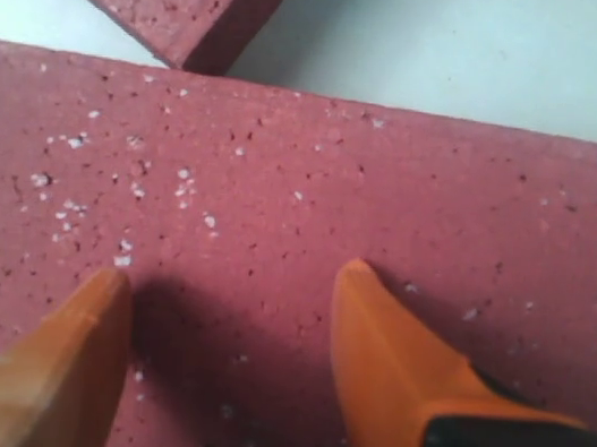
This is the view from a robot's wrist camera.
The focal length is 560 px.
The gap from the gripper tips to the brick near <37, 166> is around 5.5 centimetres.
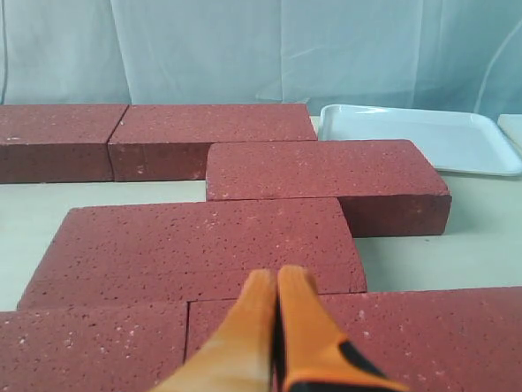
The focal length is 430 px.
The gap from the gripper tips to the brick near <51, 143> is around 44.9 centimetres.
